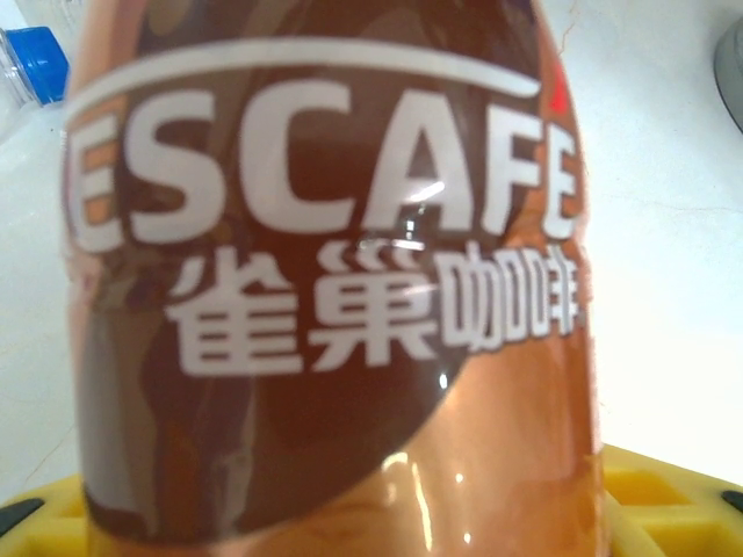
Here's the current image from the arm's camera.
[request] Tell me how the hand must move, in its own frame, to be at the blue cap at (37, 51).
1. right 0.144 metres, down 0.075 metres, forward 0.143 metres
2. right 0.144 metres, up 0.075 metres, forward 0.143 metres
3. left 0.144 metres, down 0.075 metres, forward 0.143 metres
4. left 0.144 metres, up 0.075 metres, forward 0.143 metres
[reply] 4. left 0.144 metres, up 0.075 metres, forward 0.143 metres
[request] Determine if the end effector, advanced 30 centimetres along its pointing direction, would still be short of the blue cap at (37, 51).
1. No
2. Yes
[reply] 1. No
